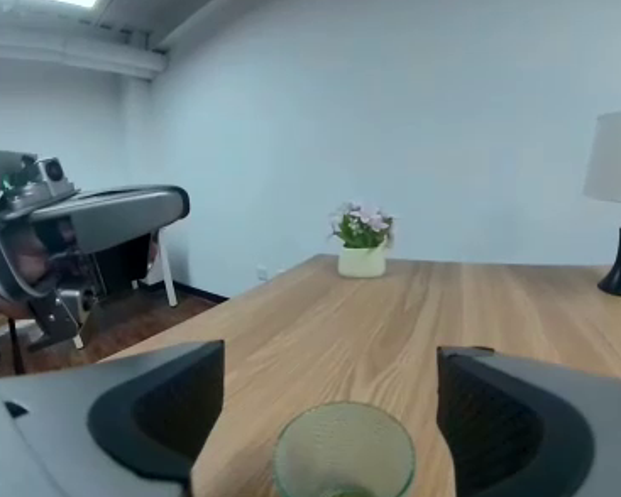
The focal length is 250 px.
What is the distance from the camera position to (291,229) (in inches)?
64.90

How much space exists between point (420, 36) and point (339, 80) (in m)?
0.49

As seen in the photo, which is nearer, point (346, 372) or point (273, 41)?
point (346, 372)

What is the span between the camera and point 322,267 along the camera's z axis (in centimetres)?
73.4

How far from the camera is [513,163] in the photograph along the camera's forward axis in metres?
0.92

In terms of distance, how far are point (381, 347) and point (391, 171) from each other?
1081 mm

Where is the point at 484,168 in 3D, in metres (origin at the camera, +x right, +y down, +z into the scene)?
(0.804, -0.362, 0.999)

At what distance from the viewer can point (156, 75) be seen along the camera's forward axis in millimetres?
2131

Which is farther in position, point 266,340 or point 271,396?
point 266,340

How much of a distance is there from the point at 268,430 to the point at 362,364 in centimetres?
14.7

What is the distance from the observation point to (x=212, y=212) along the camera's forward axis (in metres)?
2.04

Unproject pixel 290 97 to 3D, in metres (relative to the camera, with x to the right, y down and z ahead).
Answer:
(-0.135, -0.926, 1.420)

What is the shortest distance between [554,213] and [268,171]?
162.6cm

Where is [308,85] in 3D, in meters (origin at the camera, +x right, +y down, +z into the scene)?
(-0.020, -0.957, 1.336)

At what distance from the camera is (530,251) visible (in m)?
0.97

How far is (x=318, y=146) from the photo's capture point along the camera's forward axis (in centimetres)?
141.0

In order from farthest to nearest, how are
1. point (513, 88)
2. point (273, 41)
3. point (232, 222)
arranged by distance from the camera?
point (232, 222) → point (273, 41) → point (513, 88)

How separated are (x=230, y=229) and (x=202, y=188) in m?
0.46

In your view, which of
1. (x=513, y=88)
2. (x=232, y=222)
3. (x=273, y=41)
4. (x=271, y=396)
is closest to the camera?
(x=271, y=396)

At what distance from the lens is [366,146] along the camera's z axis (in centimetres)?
127.0

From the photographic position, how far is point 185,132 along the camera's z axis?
202.6 centimetres

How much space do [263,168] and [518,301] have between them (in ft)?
5.20

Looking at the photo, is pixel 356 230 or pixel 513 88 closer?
pixel 356 230
